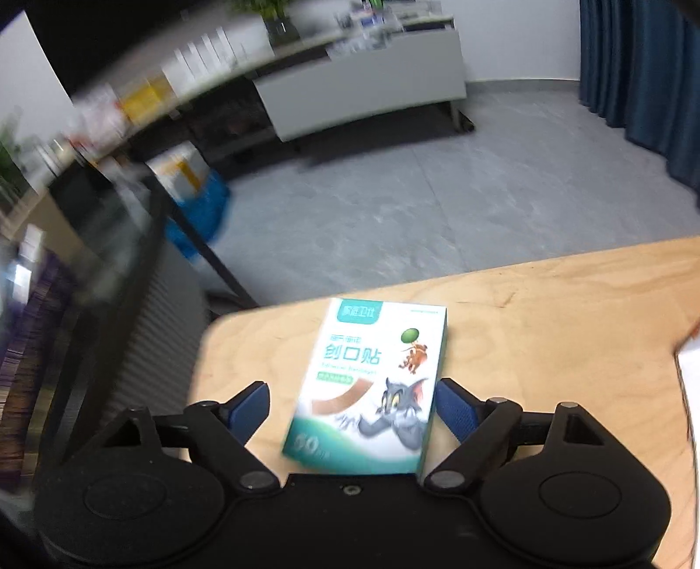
[request] Roughly how far is point 372,50 from point 534,187 in the actual scene?
a) 59.9 cm b) 95.5 cm
[reply] a
[request] Tell me the distance from the camera to point 114,384.
a) 28.2 cm b) 19.3 cm
[reply] b
[request] Tell me how far it is between point 513,68 and point 233,69.
a) 38.2 cm b) 118.7 cm c) 209.2 cm d) 67.3 cm
[reply] b
[request] Find the difference in distance from the camera, point 420,138 versus point 372,50.
a) 36.6 cm b) 17.2 cm
[reply] a
